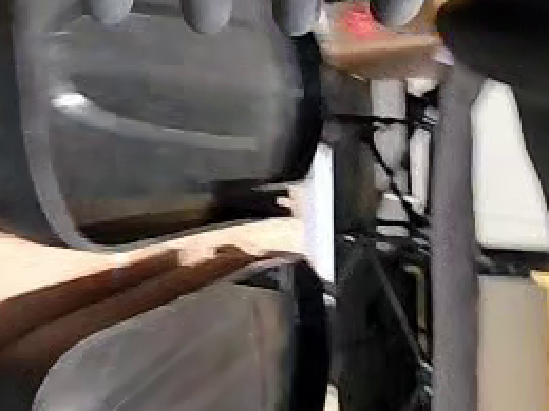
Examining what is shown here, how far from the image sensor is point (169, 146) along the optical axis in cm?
28.6

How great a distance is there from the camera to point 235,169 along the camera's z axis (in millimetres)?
336

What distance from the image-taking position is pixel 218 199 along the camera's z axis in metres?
0.327

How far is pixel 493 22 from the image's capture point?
0.061 meters

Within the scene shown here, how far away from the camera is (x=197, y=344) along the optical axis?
12.09 inches

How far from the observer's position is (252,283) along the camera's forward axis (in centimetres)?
35.3

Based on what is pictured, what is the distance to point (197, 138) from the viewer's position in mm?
304
